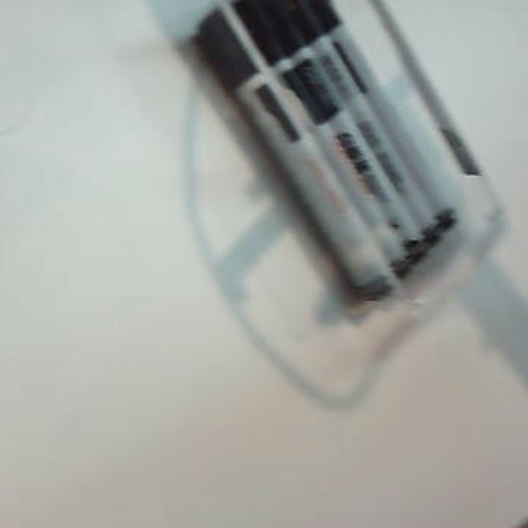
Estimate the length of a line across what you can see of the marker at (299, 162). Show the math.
Physical size ≈ 14.4 cm
Endpoints: (207, 16), (384, 296)
Size in pixels = √((384 − 207)² + (296 − 16)²) = 331 px
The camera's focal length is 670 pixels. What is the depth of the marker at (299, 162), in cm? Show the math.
Depth = focal length × physical size / size in pixels = 670 × 14.4 / 331 = 29.1 cm
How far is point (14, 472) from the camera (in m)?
0.210
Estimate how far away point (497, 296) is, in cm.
37.9
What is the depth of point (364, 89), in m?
0.322
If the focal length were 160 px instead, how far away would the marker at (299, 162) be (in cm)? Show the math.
Depth = focal length × physical size / size in pixels = 160 × 14.4 / 331 = 7.0 cm
